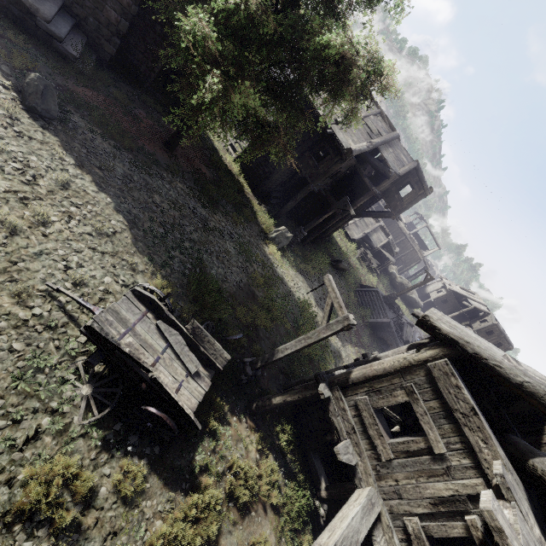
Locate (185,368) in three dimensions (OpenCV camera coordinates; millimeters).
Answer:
(-2110, 2295, 6586)

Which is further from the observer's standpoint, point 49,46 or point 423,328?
point 49,46

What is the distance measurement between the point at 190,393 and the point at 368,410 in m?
4.26

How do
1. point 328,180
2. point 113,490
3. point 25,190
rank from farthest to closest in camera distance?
point 328,180 > point 25,190 > point 113,490

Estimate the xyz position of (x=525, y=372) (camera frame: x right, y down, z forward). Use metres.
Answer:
(4.66, 1.84, 5.05)

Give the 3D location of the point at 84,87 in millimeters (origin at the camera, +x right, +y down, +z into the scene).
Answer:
(-7634, -7530, 11078)

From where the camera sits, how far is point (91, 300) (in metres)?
6.43

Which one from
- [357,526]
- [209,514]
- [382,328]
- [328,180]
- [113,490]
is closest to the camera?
[113,490]

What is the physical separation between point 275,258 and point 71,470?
13030mm

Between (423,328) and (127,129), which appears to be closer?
(423,328)

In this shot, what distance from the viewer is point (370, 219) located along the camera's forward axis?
124ft

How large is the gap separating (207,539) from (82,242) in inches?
292

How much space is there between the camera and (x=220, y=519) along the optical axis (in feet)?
19.4

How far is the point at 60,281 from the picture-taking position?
6094mm

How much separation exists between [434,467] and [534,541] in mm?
1871

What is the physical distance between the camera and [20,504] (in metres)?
3.91

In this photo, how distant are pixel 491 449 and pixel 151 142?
1549cm

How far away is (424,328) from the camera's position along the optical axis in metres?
6.12

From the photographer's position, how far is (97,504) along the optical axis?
462cm

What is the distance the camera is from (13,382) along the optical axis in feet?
15.1

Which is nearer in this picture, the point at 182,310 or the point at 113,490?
the point at 113,490

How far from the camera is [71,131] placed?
355 inches

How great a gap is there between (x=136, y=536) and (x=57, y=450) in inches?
81.9
